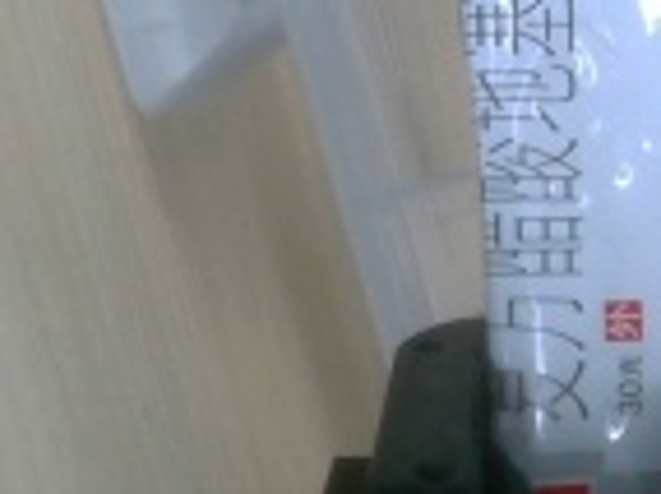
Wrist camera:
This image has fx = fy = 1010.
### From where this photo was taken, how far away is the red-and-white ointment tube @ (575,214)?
7.7cm or so.

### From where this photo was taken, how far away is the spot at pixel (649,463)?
8.1cm or so.

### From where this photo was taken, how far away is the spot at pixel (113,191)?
23.2cm or so.

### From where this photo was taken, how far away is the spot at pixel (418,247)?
22.3cm or so.

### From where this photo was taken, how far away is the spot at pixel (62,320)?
23.4cm or so.

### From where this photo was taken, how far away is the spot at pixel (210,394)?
23.1cm or so.

